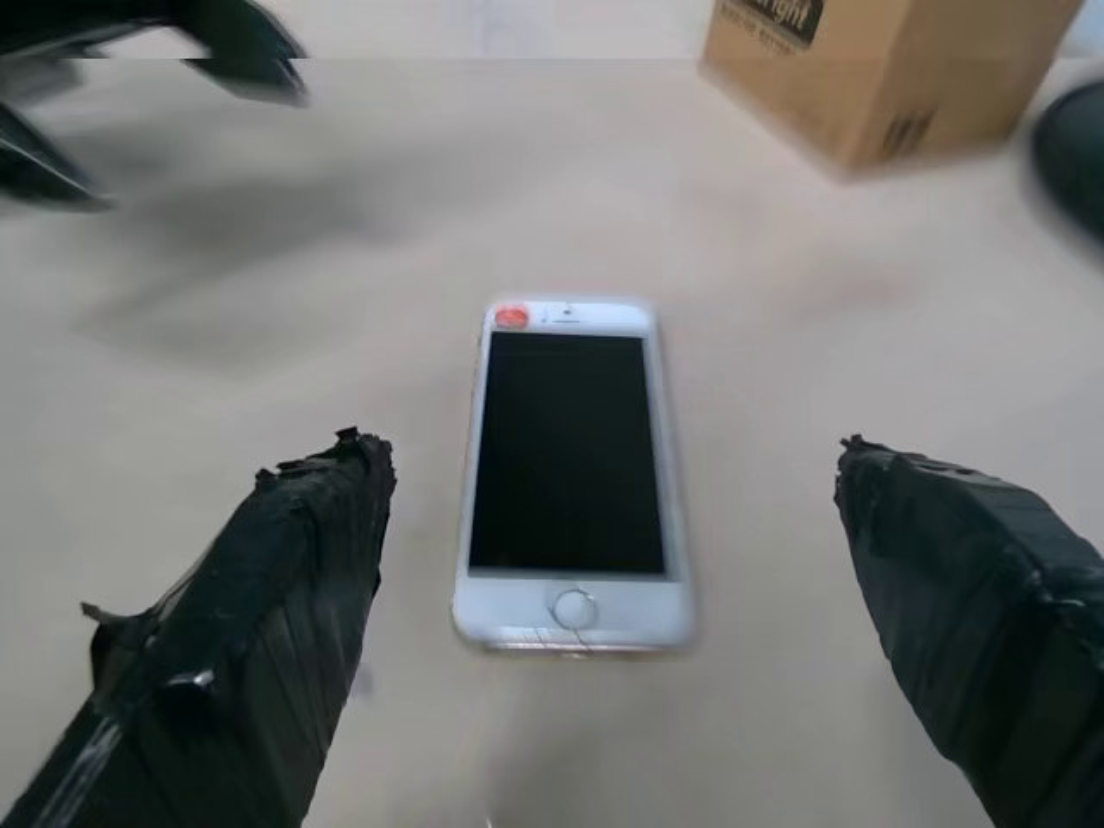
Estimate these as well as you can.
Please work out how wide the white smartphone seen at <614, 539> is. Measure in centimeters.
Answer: 5.5
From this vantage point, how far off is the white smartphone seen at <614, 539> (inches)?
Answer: 6.7
